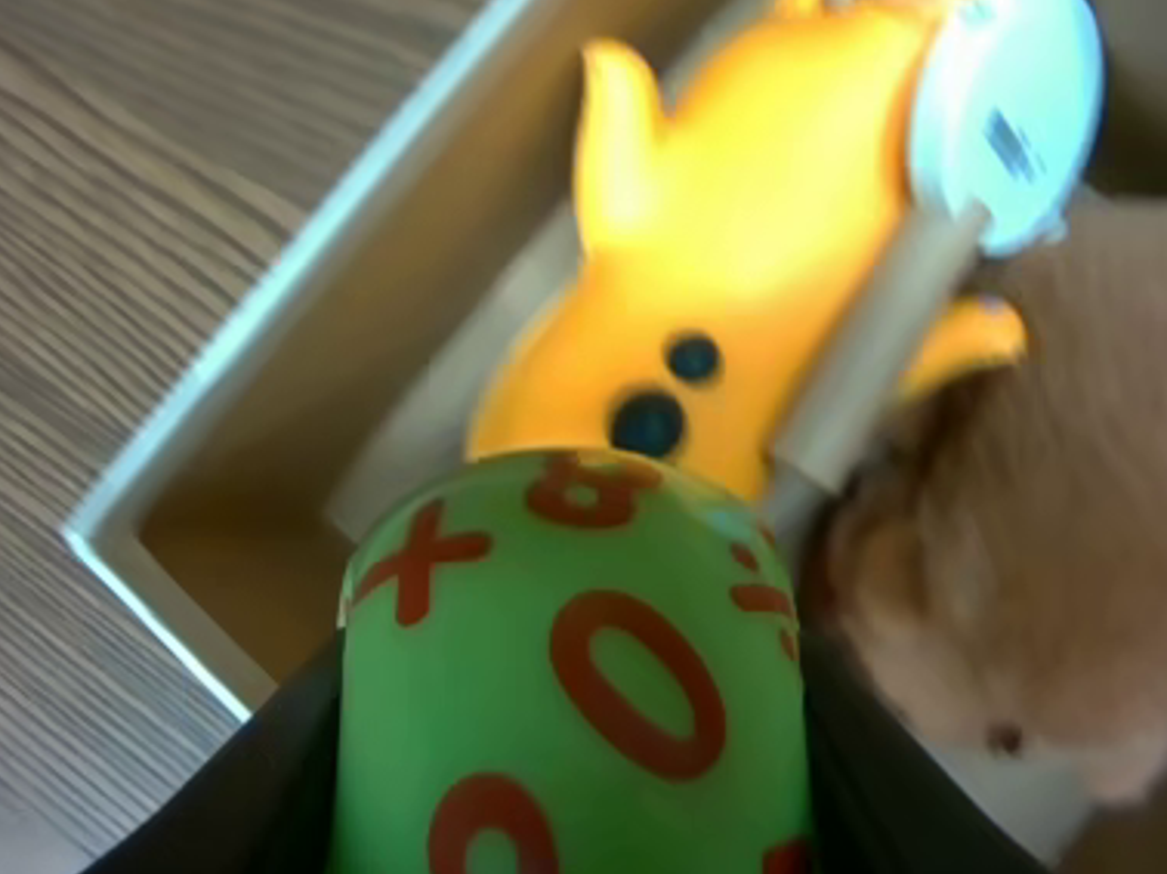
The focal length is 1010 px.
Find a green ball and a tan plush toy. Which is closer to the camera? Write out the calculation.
Green ball: pixel (572, 684), depth ~ 6.8 cm
Tan plush toy: pixel (1109, 542), depth ~ 15.1 cm
Depths: 6.8 < 15.1
Closer to the camera: green ball
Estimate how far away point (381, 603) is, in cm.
7.9
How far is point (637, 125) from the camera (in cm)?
19.4
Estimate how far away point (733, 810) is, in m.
0.07
